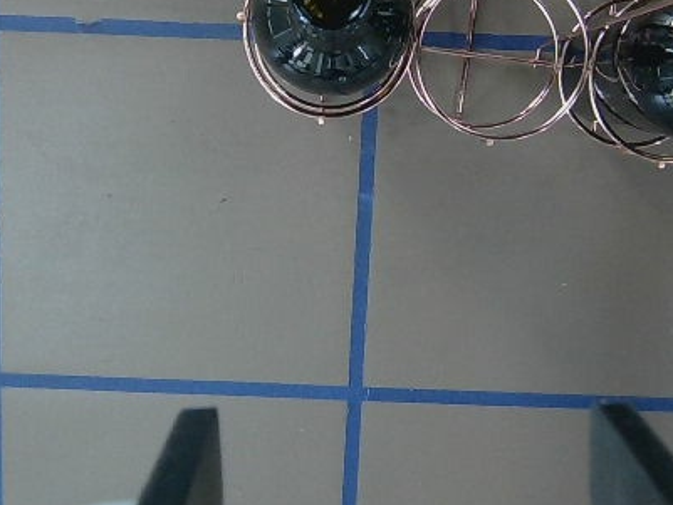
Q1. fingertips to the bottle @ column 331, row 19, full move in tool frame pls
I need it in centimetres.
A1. 1.6 cm to the left, 9.2 cm up, 9.1 cm forward

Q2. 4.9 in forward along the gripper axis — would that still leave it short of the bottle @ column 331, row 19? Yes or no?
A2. no

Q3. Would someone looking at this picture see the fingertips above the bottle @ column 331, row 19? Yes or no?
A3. no

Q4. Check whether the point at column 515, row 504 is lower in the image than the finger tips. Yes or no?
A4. yes

